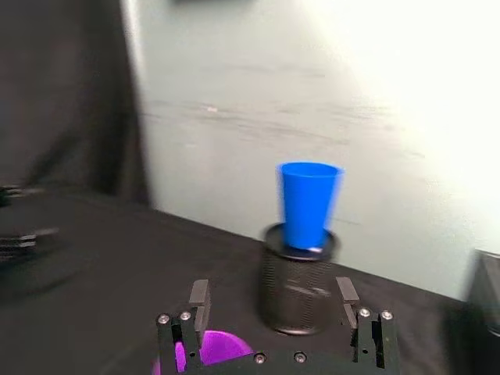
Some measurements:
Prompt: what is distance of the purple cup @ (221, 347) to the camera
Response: 0.226 m

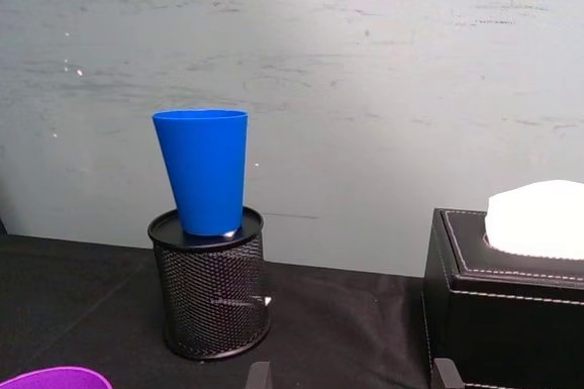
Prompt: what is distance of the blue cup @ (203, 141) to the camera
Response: 0.248 m

